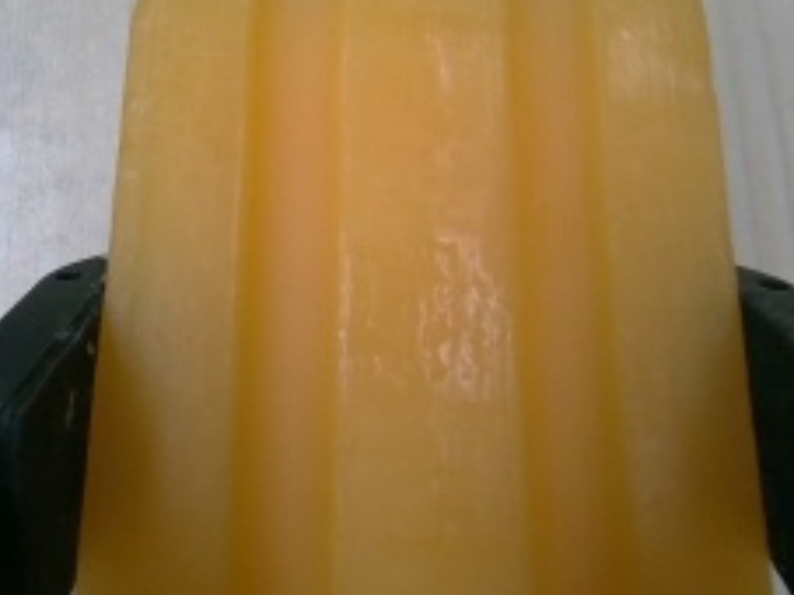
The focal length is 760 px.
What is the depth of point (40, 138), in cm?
19.6
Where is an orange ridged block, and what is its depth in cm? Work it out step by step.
Pixel: (421, 446)
Edges: (106, 299), (736, 299)
Size in the image = 736 - 106 = 630 px
Real size ≈ 6.6 cm
Distance from the camera = focal length * real size / size in the image = 760 * 6.6 / 630 = 8.0 cm
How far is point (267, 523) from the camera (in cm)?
7.4
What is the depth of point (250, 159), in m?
0.083
